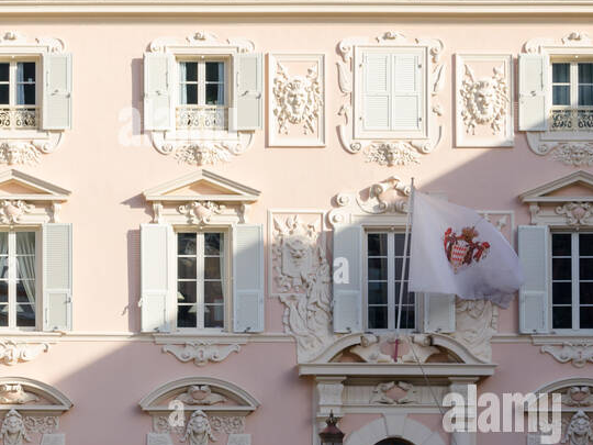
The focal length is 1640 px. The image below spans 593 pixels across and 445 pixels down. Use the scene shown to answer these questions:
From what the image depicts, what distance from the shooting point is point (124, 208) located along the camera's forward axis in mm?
27911

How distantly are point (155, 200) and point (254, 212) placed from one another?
5.60 ft

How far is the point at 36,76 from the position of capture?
2819 cm

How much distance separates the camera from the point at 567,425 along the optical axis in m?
28.1

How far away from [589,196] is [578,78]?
2140mm

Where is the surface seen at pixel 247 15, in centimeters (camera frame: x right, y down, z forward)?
(-84, -357, 2824)

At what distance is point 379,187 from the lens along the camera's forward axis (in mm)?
28170

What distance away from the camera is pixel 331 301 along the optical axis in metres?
28.0

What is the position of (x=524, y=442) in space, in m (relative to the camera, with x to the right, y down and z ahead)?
(3.84, 3.71, 28.14)

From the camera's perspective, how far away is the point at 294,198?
28117 mm

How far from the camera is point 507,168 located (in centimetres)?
2845

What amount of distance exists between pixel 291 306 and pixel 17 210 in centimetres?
496

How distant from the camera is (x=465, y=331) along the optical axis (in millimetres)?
28165

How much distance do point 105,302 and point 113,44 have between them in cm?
447

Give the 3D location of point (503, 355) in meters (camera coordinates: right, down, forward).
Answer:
(3.50, 2.25, 28.18)

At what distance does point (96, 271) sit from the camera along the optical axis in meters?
27.8

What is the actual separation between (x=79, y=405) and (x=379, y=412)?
5064mm

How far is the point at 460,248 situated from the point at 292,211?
115 inches
